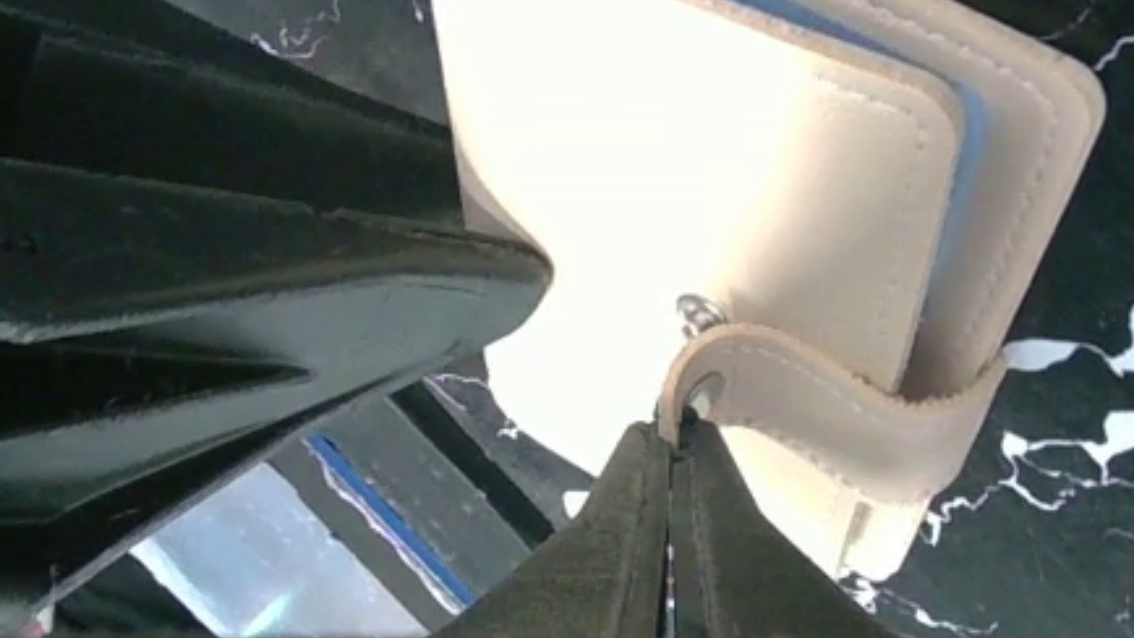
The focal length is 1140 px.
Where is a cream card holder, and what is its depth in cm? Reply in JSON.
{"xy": [772, 142], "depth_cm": 12.4}
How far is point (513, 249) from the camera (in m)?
0.161
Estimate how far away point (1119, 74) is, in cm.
10.7
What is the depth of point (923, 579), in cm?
18.4
